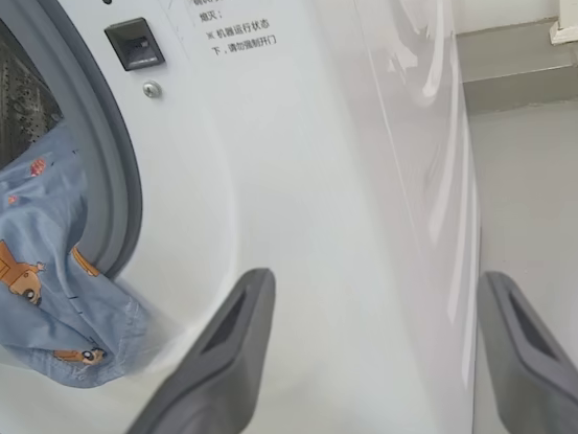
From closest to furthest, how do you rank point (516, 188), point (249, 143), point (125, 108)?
point (249, 143) < point (125, 108) < point (516, 188)

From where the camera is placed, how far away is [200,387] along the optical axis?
0.232 feet

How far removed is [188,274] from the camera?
13.64 inches

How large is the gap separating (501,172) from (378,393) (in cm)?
57.4

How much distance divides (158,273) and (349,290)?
141mm

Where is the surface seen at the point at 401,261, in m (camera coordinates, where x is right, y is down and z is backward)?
(0.063, 0.025, -0.275)

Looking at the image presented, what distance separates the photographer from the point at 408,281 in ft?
0.935

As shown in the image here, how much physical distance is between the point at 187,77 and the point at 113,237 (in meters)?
0.140

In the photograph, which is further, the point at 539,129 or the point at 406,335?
the point at 539,129

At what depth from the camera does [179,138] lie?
27.2cm

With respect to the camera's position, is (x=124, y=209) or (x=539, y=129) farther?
(x=539, y=129)

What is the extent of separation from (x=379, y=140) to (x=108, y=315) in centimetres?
23.8

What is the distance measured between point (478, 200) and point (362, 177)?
1.790 ft

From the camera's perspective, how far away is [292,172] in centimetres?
24.1

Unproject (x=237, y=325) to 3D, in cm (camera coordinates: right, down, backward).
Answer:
(-0.8, 1.7, -8.3)

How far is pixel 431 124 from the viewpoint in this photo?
38.6cm

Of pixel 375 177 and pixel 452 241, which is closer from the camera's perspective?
pixel 375 177

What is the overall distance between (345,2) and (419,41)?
162mm

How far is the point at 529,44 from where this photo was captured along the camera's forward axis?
92.7 centimetres

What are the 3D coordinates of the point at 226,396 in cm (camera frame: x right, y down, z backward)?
(-0.8, 2.5, -7.3)

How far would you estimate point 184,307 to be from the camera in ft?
1.217

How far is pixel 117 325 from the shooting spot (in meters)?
0.380

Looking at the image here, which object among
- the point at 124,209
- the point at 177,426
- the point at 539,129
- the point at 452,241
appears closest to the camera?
the point at 177,426
